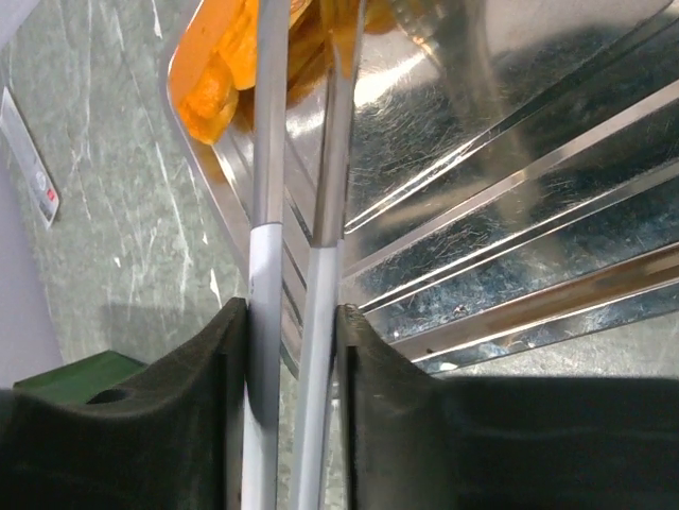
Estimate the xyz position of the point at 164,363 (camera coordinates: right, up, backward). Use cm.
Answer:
(-3.6, -2.2, -9.2)

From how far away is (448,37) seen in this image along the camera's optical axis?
192 millimetres

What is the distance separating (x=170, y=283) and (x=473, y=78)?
12.59 inches

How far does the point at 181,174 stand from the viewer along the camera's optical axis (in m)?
0.352

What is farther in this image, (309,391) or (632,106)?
(632,106)

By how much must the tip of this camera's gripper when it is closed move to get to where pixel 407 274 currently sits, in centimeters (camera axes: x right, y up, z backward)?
(4.8, 0.8, -8.9)

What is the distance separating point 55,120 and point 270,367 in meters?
0.497

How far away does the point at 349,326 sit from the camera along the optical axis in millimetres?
117

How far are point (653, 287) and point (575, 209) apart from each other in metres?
0.038

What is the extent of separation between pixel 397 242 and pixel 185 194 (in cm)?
19.7

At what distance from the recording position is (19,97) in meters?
0.544

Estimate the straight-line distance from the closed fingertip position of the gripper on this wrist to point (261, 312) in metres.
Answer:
0.021

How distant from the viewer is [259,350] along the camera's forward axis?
0.129 meters

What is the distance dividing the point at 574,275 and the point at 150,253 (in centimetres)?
35.9

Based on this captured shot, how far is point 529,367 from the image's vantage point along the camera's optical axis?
20.9 cm

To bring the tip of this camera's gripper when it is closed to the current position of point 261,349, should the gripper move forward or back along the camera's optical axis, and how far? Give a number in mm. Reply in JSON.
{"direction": "back", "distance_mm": 20}

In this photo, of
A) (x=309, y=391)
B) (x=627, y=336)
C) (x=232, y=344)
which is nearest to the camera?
(x=232, y=344)

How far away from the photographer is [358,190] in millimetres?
244

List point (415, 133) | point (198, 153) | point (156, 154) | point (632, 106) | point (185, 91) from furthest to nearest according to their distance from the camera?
point (156, 154) > point (198, 153) > point (185, 91) > point (415, 133) > point (632, 106)

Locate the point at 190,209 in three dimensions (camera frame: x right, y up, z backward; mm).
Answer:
(-117, 35, -356)

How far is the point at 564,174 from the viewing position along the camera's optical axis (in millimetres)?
179

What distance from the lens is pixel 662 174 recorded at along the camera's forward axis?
0.159 metres

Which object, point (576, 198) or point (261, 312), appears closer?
point (261, 312)

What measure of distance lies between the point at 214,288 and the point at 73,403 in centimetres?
19.3

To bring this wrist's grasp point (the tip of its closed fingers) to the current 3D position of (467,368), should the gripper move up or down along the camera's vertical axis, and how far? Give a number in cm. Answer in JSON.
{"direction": "down", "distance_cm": 3.7}

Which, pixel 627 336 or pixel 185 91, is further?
pixel 185 91

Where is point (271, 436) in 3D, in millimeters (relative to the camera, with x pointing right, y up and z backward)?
(-20, -51, -129)
